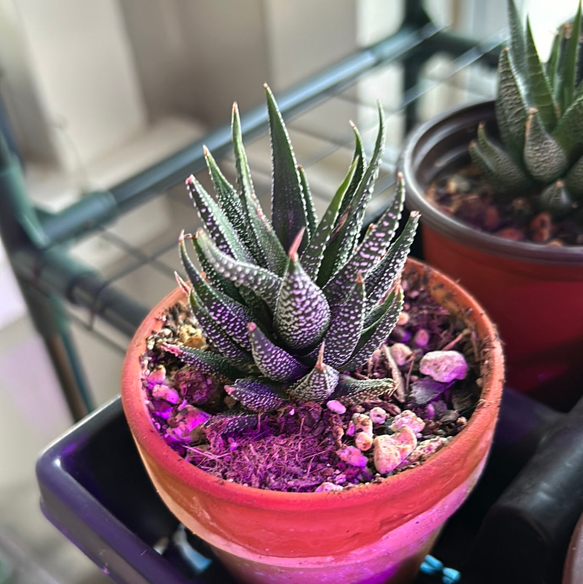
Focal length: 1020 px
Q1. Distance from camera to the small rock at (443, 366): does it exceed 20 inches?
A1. no

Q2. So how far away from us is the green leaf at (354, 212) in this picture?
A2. 9.3 inches

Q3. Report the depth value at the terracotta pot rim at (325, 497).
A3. 8.9 inches

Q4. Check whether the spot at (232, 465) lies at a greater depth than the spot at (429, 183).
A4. no

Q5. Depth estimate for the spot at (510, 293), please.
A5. 11.9 inches

